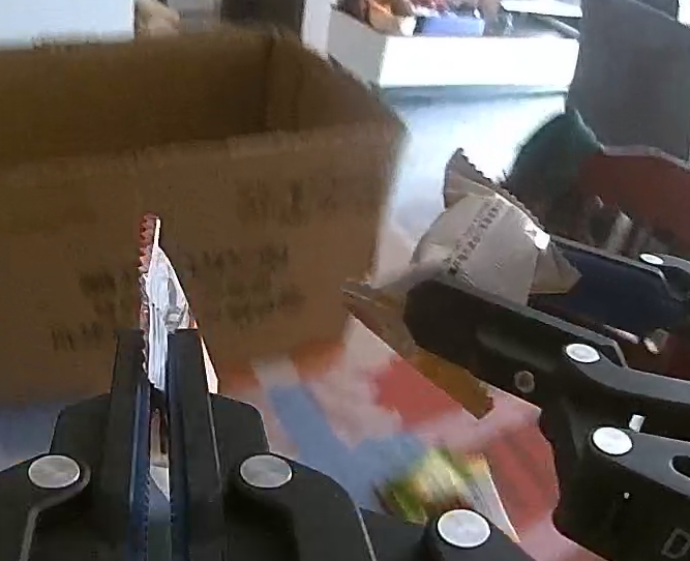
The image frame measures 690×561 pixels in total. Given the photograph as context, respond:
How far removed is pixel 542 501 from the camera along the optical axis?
0.33 m

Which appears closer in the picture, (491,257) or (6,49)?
(491,257)

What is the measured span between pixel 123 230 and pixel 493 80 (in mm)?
2658

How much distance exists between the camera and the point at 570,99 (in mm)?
1518

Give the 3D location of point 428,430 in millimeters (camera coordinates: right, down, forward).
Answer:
(50, 83, 351)

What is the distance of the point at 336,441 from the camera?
1.091 ft

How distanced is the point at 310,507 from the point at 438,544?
0.02m

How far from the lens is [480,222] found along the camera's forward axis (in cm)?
16.9

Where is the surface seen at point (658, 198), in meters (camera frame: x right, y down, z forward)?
(0.319, -0.067, 0.580)

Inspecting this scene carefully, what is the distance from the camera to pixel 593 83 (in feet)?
4.62

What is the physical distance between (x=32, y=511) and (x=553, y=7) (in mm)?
3506

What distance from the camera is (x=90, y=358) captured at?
0.954 ft

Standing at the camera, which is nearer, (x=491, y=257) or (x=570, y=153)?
(x=491, y=257)

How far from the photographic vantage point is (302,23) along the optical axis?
2729 millimetres

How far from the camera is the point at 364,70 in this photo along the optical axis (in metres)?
2.36

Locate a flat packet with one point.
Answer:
(162, 286)

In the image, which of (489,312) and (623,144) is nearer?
(489,312)

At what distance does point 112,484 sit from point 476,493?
265mm
